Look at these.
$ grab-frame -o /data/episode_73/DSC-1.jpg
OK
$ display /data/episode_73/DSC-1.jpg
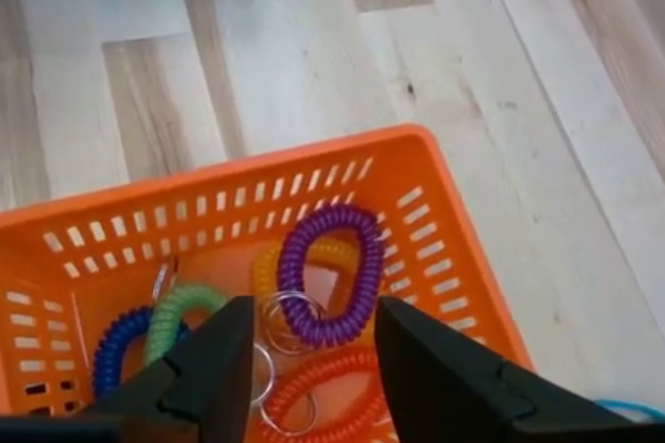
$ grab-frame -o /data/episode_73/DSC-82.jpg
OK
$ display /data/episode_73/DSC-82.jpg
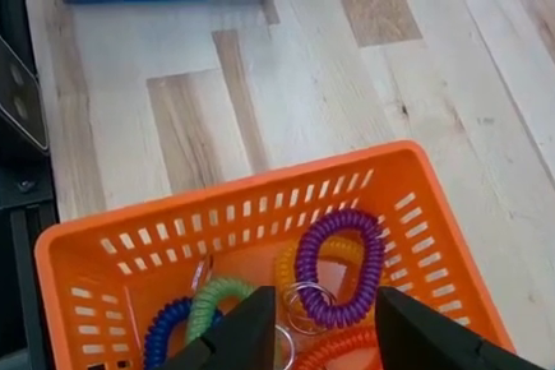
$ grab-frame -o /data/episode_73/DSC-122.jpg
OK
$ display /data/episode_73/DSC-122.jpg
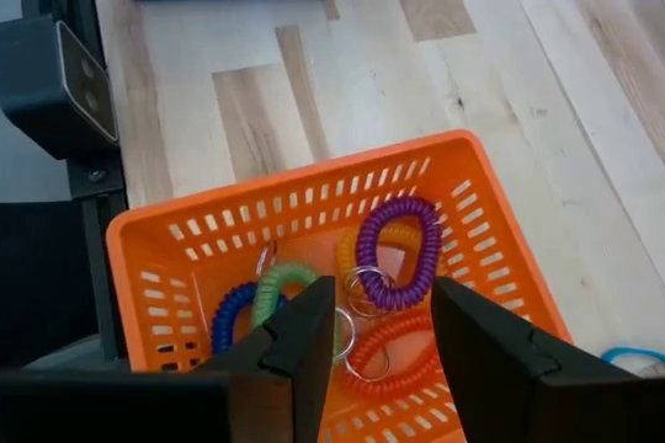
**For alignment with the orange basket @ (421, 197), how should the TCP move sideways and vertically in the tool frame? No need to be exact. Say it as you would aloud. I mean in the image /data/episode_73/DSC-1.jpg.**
right four centimetres, then up zero centimetres

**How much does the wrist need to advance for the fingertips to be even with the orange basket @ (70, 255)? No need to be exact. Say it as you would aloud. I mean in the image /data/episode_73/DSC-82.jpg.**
four centimetres

